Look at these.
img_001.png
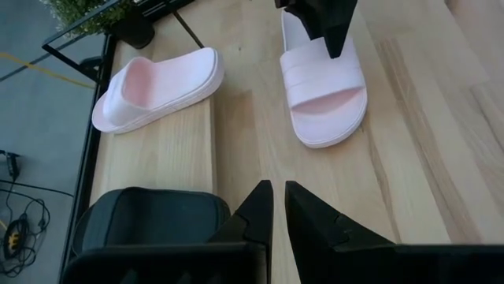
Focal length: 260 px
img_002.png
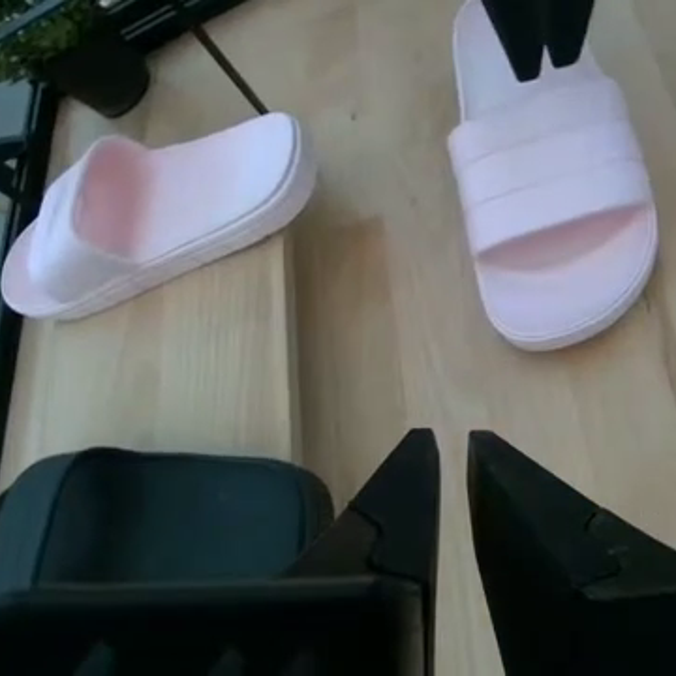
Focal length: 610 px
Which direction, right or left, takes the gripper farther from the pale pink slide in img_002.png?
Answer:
left
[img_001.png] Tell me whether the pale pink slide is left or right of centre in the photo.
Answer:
left
